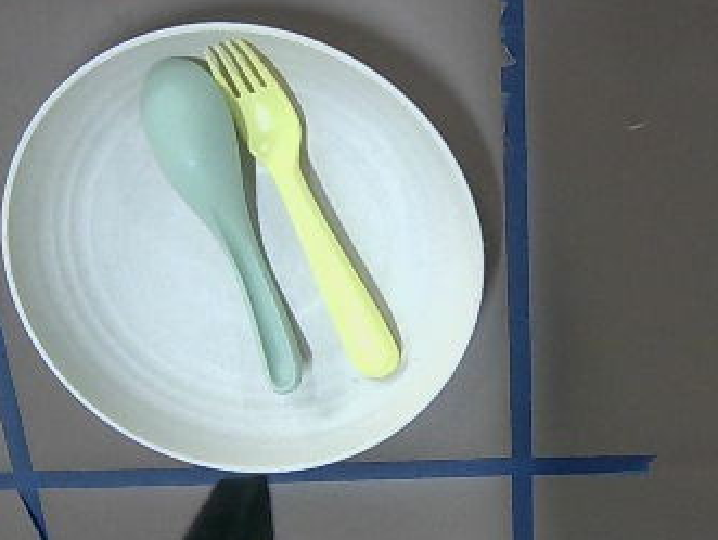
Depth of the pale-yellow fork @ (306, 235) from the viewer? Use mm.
440 millimetres.
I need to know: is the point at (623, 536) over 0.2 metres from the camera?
Yes.
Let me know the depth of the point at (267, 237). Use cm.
45.2 centimetres.
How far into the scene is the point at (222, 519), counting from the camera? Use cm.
13.2 centimetres.
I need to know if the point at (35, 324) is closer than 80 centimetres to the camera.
Yes.
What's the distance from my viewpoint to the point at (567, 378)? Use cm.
46.2 centimetres.
